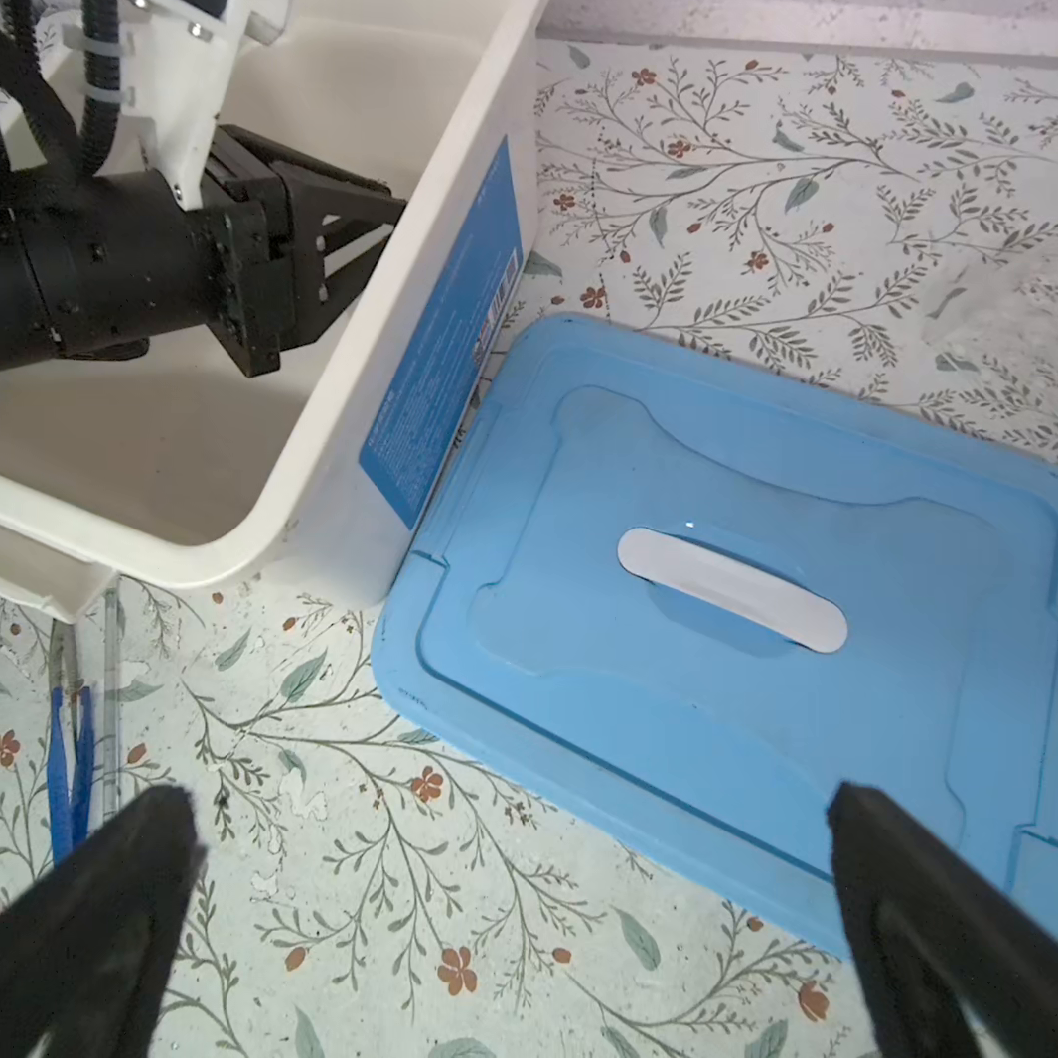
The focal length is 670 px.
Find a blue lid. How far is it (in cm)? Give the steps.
Location: (624, 695)
Endpoints: (692, 878), (851, 399)
Span in pixels = √((851 - 692)² + (878 - 399)²) = 505 px
Actual span ≈ 24.1 cm
Depth = focal length · actual span / span in pixels = 670 · 24.1 / 505 = 32.0 cm
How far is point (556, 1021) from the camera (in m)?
0.291
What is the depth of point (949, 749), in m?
0.300
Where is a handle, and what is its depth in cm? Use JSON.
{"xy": [664, 558], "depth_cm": 35.0}
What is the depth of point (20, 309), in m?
0.213
